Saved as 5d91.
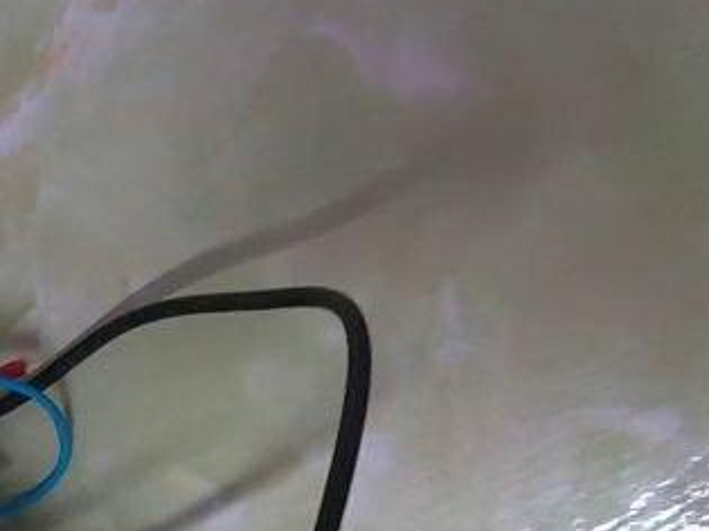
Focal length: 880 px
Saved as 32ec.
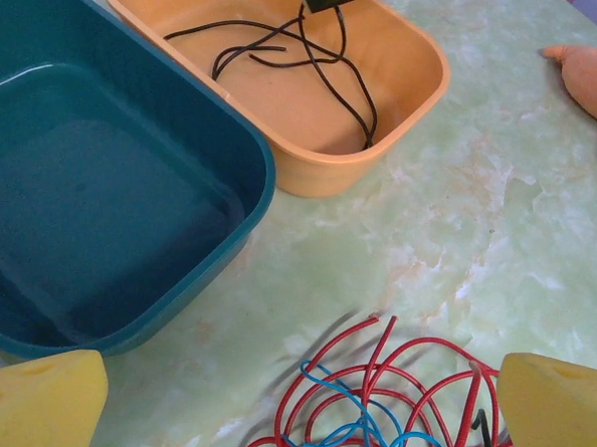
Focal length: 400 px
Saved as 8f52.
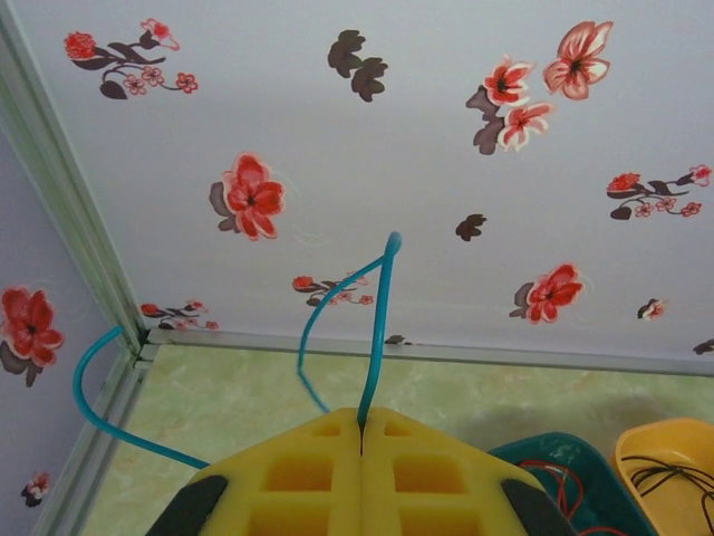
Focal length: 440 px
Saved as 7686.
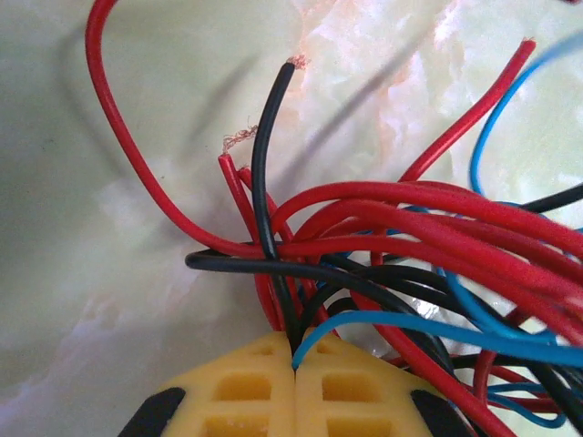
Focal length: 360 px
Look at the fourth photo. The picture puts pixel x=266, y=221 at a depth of 8.3 centimetres.
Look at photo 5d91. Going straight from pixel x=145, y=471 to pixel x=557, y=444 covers 7.8 centimetres.
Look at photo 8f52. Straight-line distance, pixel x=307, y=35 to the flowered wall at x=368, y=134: 11.0 centimetres.
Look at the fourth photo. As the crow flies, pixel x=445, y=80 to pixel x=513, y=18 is 4.1 centimetres.
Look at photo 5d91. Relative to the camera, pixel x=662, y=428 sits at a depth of 13.6 centimetres.
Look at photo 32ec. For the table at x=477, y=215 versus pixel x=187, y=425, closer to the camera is pixel x=187, y=425.
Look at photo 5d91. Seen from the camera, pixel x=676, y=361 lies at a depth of 13.4 centimetres.
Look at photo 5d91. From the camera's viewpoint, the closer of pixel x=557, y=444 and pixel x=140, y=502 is pixel x=557, y=444.
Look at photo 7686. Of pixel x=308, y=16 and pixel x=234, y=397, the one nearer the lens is pixel x=234, y=397.
